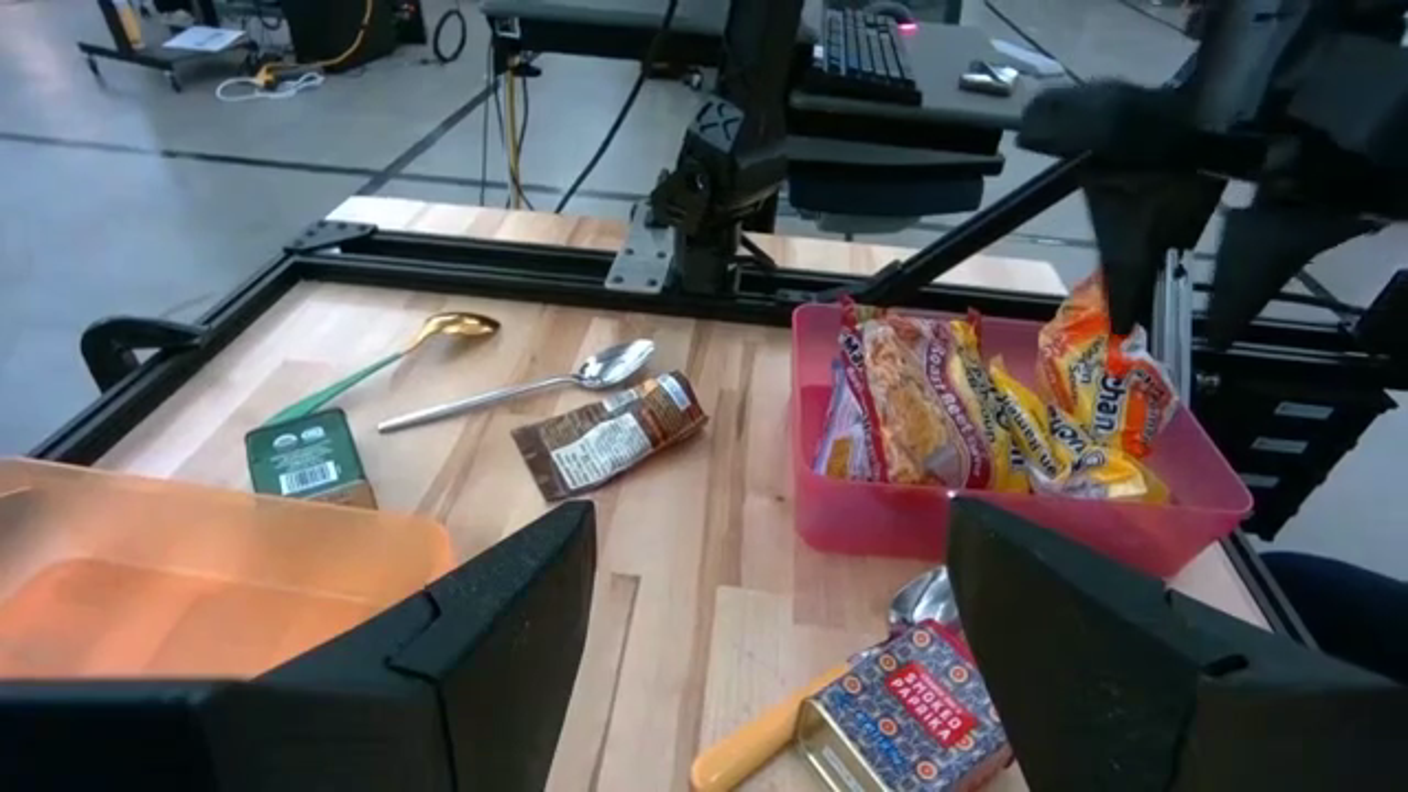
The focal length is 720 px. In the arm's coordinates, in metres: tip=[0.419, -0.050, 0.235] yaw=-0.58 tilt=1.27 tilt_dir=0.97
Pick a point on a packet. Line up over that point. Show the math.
Packet: pixel (595, 441)
Going straight down, the gripper lands: below the picture
Gap right in the picture: about -0.076 m
Gap up in the picture: about 0.295 m
Picture right, in the arm's axes = (cos(yaw), sin(yaw)) = (cos(-0.58), sin(-0.58)) = (0.836, -0.548)
Picture up, in the arm's axes = (-sin(yaw), cos(yaw)) = (0.548, 0.836)
Move = gap right * picture right + gap up * picture up = -0.076 * (0.836, -0.548) + 0.295 * (0.548, 0.836) = (0.098, 0.288) m
Goal = tip + move = (0.419, -0.050) + (0.098, 0.288) = (0.517, 0.238) m
Length of the move = sqrt(0.098^2 + 0.288^2) = 0.304 m
Lined up before the move (within 0.02 m)? 0.304 >= 0.02, so no
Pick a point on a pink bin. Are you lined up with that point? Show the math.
Pink bin: pixel (863, 518)
Going straight down, the gripper lands: below the picture
Gap right in the picture: about 0.090 m
Gap up in the picture: about 0.208 m
Picture right, in the arm's axes = (cos(yaw), sin(yaw)) = (cos(-0.58), sin(-0.58)) = (0.836, -0.548)
Picture up, in the arm's axes = (-sin(yaw), cos(yaw)) = (0.548, 0.836)
Move = gap right * picture right + gap up * picture up = 0.090 * (0.836, -0.548) + 0.208 * (0.548, 0.836) = (0.189, 0.125) m
Goal = tip + move = (0.419, -0.050) + (0.189, 0.125) = (0.608, 0.075) m
Length of the move = sqrt(0.189^2 + 0.125^2) = 0.227 m
Lined up (within 0.02 m)? 0.227 >= 0.02, so no
